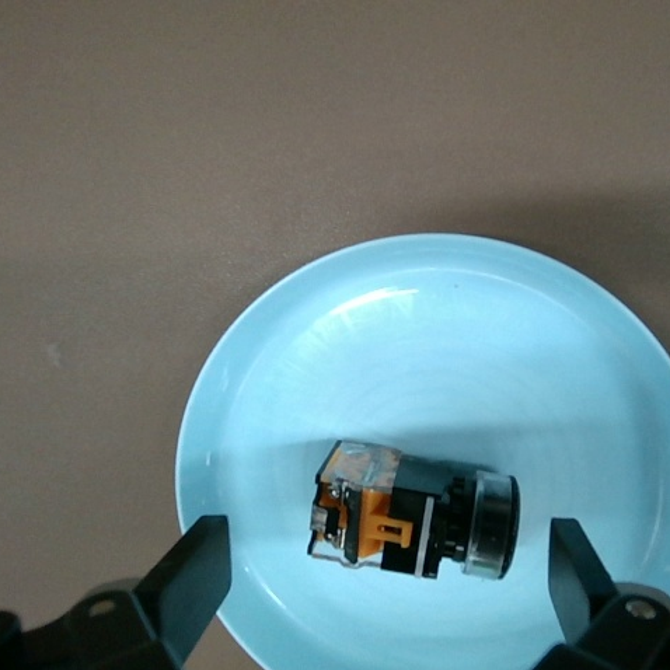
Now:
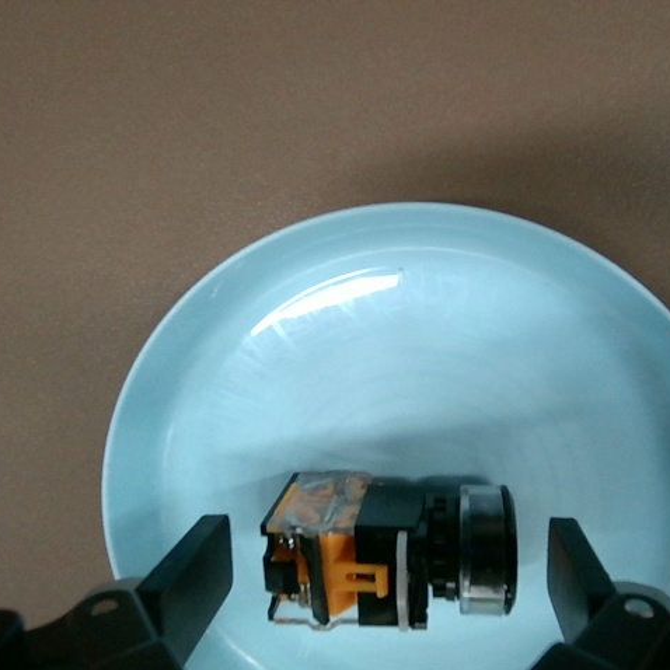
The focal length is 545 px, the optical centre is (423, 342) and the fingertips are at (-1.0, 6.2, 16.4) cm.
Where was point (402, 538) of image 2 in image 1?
[430, 502]
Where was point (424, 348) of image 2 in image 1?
[462, 353]
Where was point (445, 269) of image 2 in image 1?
[491, 292]
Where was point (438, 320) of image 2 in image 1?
[478, 332]
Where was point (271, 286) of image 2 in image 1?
[345, 284]
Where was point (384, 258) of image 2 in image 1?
[443, 276]
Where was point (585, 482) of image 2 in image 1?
[577, 483]
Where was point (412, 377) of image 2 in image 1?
[449, 376]
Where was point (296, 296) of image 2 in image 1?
[364, 295]
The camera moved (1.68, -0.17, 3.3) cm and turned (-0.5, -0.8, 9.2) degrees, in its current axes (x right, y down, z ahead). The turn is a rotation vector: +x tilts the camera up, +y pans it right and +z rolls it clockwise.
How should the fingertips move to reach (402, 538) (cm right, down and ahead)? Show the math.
Same point in image 1: (430, 502)
Lens distortion: small
With the camera's turn undone = (430, 502) rotated by (0.5, 0.8, -9.2) degrees = (463, 493)
Disparity in x = 463 - 402 = 61 px
Pixels from centre = 463 - 423 = 40 px
Depth = (focal length * move right - pixels from centre * move ahead) / disparity = (545 * 1.68 - 40 * 3.3) / 61 = (915.6 - 132) / 61 = 783.6 / 61 = 12.8 cm
Right of the camera = (x - centre x) * depth / focal length = (402 - 423) * 12.8 / 545 = -0.5 cm
Down from the camera = (y - centre y) * depth / focal length = (538 - 342) * 12.8 / 545 = 4.6 cm
From the fingertips = (right, down, depth) - fingertips = (-0.5, 4.6, 12.8) - (-1.0, 6.2, 16.4) = (0.5, -1.6, -3.6) cm
Would the fingertips close on that exact spot? no
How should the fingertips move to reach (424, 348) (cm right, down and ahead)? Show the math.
Same point in image 1: (462, 353)
Lens distortion: small
With the camera's turn undone = (462, 353) rotated by (0.5, 0.8, -9.2) degrees = (470, 341)
Disparity in x = 470 - 424 = 46 px
Pixels from centre = 470 - 423 = 47 px
Depth = (focal length * move right - pixels from centre * move ahead) / disparity = (545 * 1.68 - 47 * 3.3) / 46 = (915.6 - 155.1) / 46 = 760.5 / 46 = 16.5 cm
Right of the camera = (x - centre x) * depth / focal length = (424 - 423) * 16.5 / 545 = 0.0 cm
Down from the camera = (y - centre y) * depth / focal length = (348 - 342) * 16.5 / 545 = 0.2 cm
From the fingertips = (right, down, depth) - fingertips = (0.0, 0.2, 16.5) - (-1.0, 6.2, 16.4) = (1.0, -6.0, 0.1) cm
Would the fingertips close on that exact spot? no
